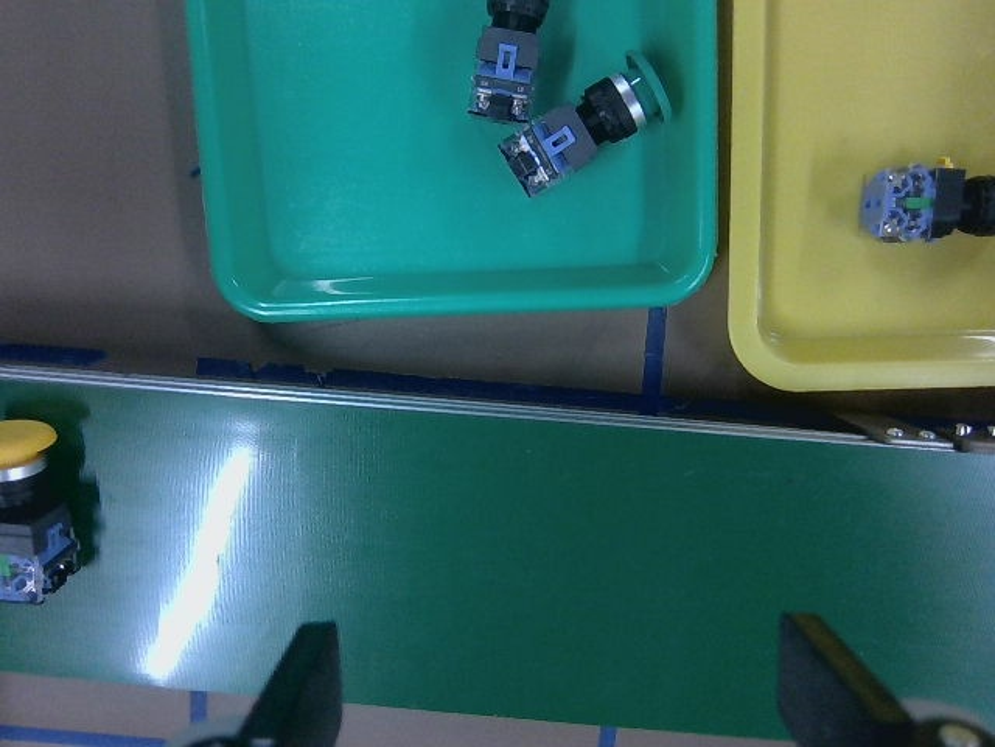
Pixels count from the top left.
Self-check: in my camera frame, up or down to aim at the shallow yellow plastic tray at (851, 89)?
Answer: Up, as the camera sees it.
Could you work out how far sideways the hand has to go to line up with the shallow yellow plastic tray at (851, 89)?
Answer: 6.4 inches right, roughly.
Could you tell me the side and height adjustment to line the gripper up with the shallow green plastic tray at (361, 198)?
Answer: Slide 3.3 inches left and 4.9 inches up.
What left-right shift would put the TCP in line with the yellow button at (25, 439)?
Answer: Roughly 8.7 inches left.
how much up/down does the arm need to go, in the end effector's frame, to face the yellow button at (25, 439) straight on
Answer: 0.4 inches up in the tool frame.
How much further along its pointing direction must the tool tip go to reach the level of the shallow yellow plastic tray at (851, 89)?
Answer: 8.8 inches from the fingertips.
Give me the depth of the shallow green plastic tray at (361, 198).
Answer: Roughly 14.8 inches.
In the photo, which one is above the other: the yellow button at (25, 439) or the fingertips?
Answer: The yellow button at (25, 439) appears above the fingertips in the photo.
